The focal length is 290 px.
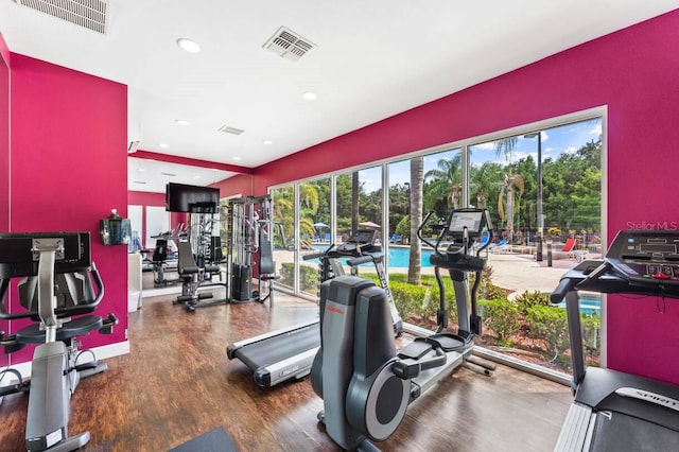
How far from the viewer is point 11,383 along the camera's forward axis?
2.59 m

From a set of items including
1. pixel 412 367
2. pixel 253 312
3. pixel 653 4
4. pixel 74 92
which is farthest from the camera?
pixel 253 312

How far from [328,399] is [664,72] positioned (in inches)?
129

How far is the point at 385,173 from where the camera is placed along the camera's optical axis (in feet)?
14.0

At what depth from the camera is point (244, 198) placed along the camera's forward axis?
220 inches

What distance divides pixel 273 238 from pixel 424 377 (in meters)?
4.95

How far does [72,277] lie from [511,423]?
3.67 m

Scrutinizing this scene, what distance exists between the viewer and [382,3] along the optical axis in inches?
80.7

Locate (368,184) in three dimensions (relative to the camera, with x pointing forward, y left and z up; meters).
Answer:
(4.65, -0.47, 0.67)

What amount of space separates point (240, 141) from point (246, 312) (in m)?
3.01

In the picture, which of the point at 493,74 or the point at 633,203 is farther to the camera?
the point at 493,74

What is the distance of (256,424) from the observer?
2.07 metres

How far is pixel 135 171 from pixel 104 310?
4242 mm

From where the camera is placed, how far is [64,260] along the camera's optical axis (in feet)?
6.66

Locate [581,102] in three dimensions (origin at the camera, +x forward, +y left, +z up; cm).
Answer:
(250, -209, 107)

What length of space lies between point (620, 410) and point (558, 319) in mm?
1078

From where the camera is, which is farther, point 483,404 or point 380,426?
point 483,404

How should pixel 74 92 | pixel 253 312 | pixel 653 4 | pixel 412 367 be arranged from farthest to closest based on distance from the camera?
pixel 253 312 → pixel 74 92 → pixel 653 4 → pixel 412 367

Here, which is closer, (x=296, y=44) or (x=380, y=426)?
(x=380, y=426)

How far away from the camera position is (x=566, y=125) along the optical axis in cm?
269

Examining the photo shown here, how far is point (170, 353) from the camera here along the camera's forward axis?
3234mm

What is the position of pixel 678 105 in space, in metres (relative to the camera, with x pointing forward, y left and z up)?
(2.07, -2.43, 0.86)

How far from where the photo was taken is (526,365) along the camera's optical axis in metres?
2.87
